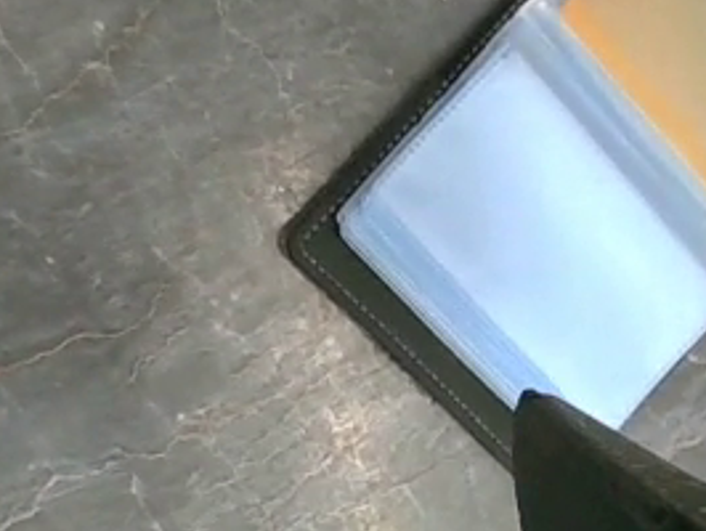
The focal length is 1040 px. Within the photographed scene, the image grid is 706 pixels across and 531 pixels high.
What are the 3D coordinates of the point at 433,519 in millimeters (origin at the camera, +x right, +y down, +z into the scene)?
(21, 67, 278)

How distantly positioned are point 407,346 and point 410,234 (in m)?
0.028

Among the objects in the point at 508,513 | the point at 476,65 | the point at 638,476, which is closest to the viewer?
the point at 638,476

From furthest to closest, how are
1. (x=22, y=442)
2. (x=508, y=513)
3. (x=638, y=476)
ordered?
(x=508, y=513) > (x=22, y=442) > (x=638, y=476)

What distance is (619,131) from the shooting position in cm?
27.3

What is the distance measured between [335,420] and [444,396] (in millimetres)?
28

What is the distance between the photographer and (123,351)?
9.68 inches

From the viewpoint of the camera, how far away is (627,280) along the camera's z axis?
0.278 metres

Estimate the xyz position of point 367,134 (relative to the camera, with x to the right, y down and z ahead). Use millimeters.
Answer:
(3, -32, 261)

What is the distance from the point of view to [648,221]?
279mm

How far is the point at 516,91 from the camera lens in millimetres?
262

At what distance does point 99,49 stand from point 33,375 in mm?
78

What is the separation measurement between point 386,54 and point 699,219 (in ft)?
0.310

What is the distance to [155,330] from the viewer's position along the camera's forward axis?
9.77 inches

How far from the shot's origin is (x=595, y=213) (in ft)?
0.895

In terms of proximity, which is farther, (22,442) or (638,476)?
(22,442)

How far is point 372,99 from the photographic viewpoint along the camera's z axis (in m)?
0.260

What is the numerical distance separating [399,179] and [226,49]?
5.2 centimetres

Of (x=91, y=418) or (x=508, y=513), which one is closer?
(x=91, y=418)

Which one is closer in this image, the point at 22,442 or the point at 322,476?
the point at 22,442

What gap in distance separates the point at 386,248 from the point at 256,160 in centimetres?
3.8

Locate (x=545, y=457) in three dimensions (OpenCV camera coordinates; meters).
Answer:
(0.024, 0.025, 0.137)

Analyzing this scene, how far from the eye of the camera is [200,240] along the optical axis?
0.249 m
